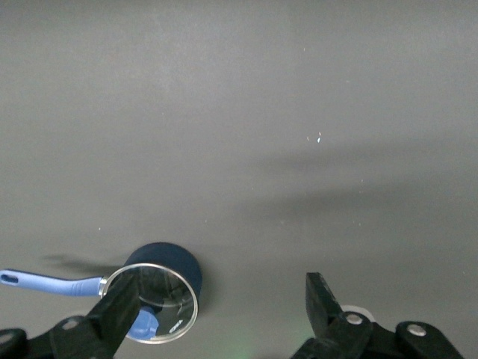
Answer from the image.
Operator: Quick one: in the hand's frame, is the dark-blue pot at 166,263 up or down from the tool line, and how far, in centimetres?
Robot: Move the gripper 11.2 centimetres down.
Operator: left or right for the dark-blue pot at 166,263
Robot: Pretty sure it's left.
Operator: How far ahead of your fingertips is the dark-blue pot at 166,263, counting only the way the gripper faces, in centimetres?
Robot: 34.0 centimetres or so.
